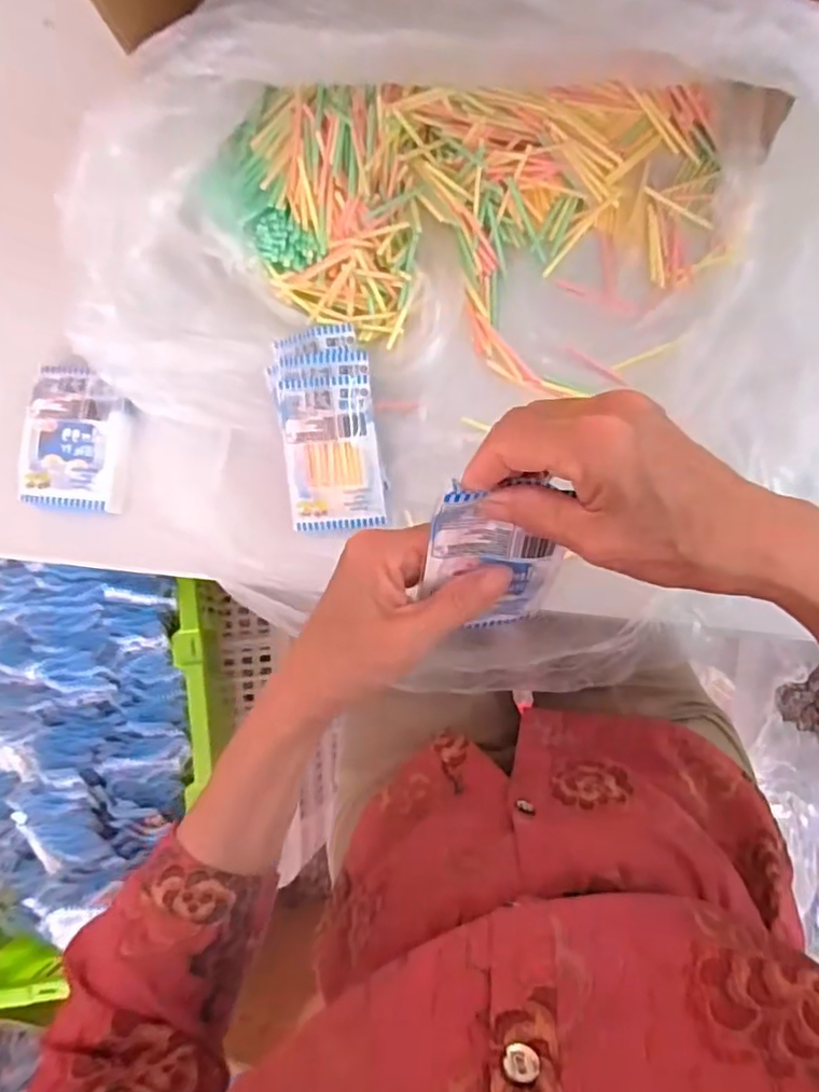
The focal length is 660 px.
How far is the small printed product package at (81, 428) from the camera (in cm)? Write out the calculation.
Edges: (73, 361), (73, 511)
Actual size ≈ 10.8 cm
Apparent size = 511 − 361 = 150 px
Depth = focal length × actual size ÷ apparent size = 660 × 10.8 ÷ 150 = 47.5 cm
